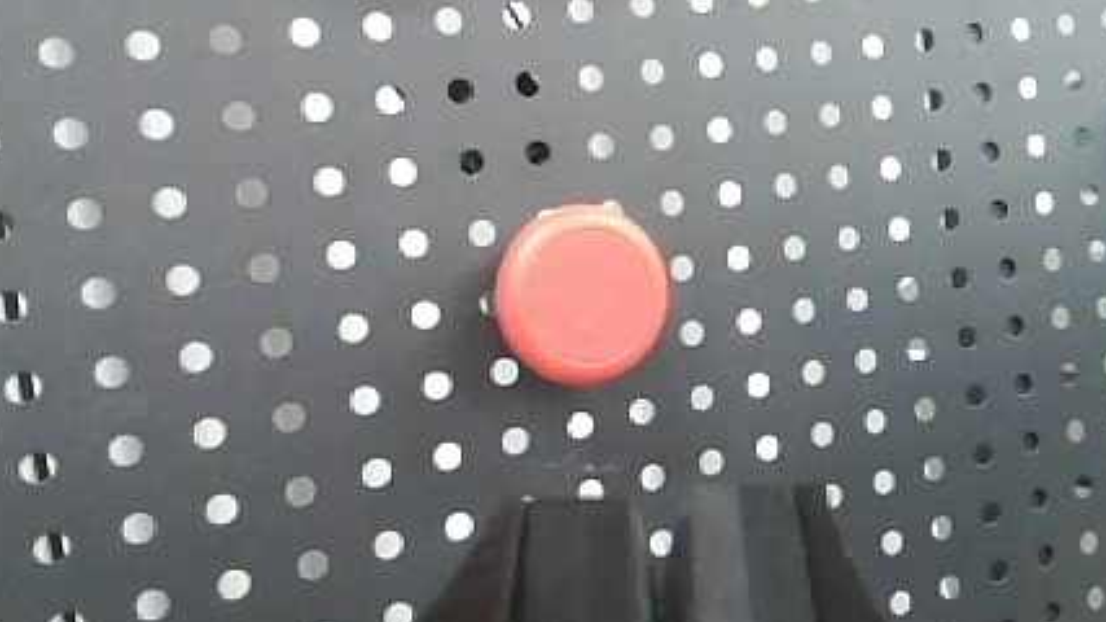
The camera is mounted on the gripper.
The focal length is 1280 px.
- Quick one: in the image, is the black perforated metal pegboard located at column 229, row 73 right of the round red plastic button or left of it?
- Left
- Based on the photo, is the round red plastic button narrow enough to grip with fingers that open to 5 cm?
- Yes
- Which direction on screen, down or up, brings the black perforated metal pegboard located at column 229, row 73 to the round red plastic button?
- Down
